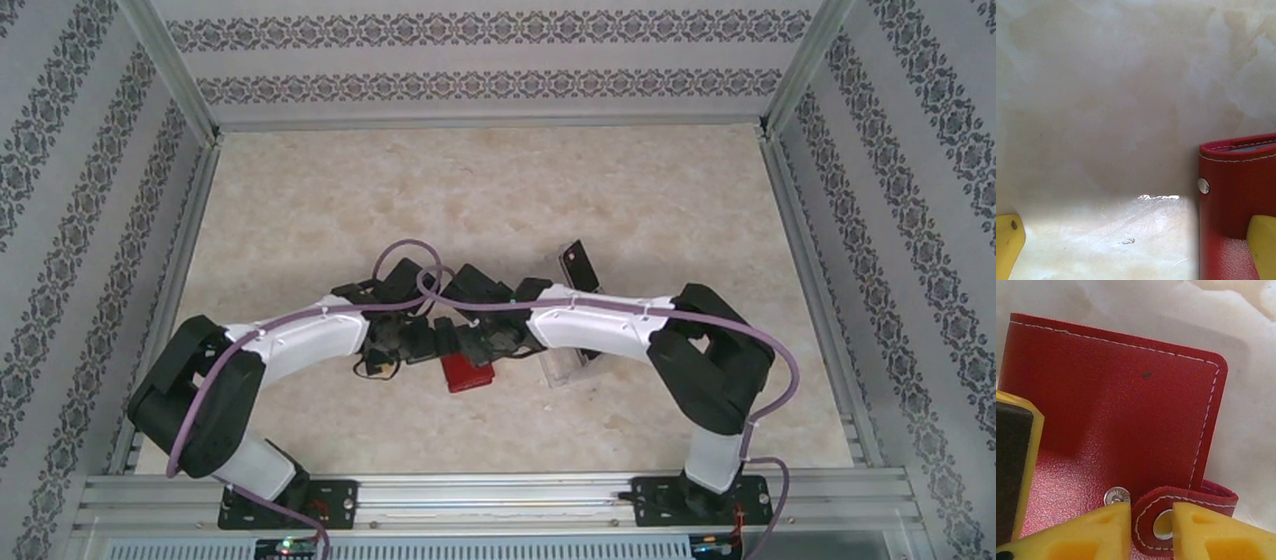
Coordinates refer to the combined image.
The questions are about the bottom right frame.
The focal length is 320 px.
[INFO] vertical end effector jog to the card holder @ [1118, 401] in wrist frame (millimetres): up by 27
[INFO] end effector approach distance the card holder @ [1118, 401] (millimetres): 22
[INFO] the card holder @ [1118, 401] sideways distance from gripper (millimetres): left by 10
